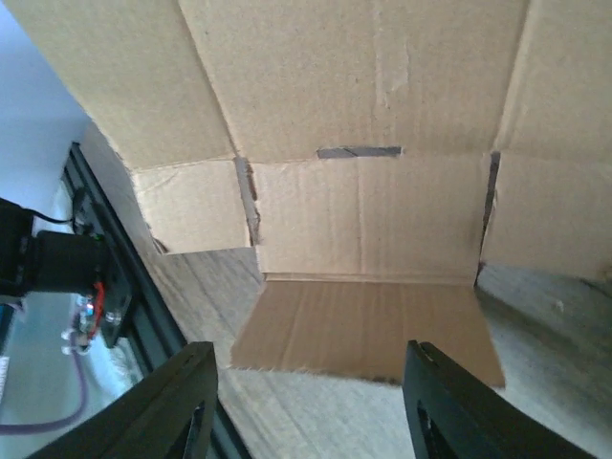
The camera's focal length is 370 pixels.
Distance to the point at <404, 198> exceeds distance to the box near <363, 96> by how much? Tell me briefly. Answer: 1.0 inches behind.
In this picture, how far from the camera is the point at <120, 110>? Tell me briefly. Answer: Roughly 4.8 inches.
From this vantage point, how far off is the point at <378, 53>? Answer in a sentence. Answer: I'd estimate 3.7 inches.
how far is it the box near <363, 96> to the point at <198, 111>
Answer in a sentence. Answer: I'd say 2.1 inches.
Depth of the point at <189, 41> from the viewer? Tell me briefly. Answer: About 4.0 inches.
Range to the point at <111, 60>? Tell me briefly. Answer: Approximately 4.3 inches.
Please tell me the depth of the point at <198, 111> as seen from the camera. Answer in a sentence. Answer: It's roughly 4.7 inches from the lens.
Determine the distance from the point at <378, 53> to the point at <404, 198>. Tell me briefly. Answer: roughly 2.0 inches
